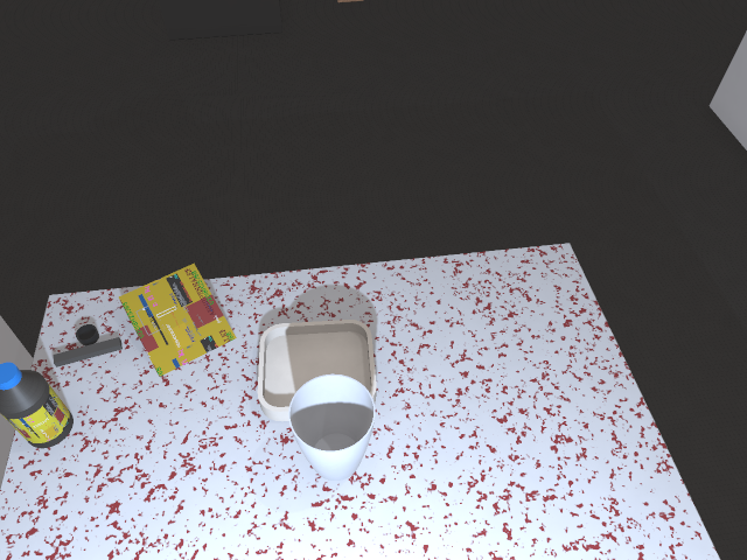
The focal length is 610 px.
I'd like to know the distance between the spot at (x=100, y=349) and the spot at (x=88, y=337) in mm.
39mm.

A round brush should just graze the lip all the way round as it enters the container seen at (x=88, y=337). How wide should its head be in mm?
27mm.

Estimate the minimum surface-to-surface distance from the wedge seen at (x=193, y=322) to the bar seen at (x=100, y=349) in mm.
24mm.

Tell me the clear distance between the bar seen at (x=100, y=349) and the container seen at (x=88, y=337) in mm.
7mm.

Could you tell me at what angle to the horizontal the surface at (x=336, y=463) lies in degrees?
83°.

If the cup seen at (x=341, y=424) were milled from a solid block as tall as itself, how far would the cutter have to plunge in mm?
119mm.

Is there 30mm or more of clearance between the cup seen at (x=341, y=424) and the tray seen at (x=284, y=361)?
No.

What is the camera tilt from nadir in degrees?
40°.

